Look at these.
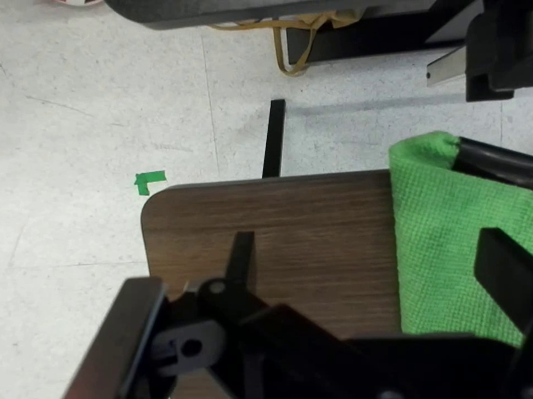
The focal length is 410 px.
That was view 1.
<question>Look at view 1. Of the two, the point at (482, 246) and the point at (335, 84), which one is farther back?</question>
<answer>point at (335, 84)</answer>
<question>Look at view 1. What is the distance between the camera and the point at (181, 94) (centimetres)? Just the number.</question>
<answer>91.6</answer>
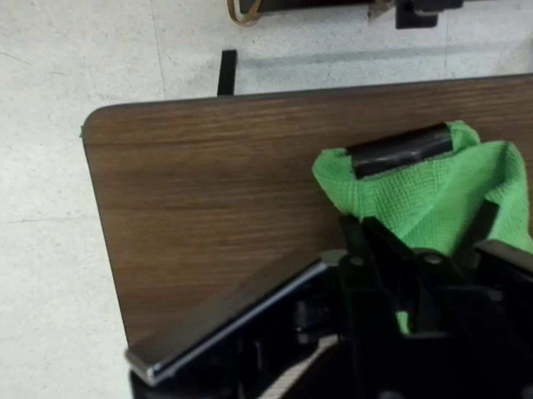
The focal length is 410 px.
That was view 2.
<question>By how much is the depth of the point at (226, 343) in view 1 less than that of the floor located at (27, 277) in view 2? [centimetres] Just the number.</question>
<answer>95.8</answer>
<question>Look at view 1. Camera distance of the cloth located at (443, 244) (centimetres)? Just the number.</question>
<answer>16.4</answer>
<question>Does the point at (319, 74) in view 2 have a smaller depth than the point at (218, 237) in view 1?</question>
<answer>no</answer>
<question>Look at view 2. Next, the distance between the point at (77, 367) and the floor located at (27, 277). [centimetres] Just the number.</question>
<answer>28.1</answer>
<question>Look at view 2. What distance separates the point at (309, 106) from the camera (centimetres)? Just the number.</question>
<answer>20.6</answer>
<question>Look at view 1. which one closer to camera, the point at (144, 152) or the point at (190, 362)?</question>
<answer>point at (190, 362)</answer>
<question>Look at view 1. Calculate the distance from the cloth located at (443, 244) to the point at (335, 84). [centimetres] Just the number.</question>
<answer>73.8</answer>
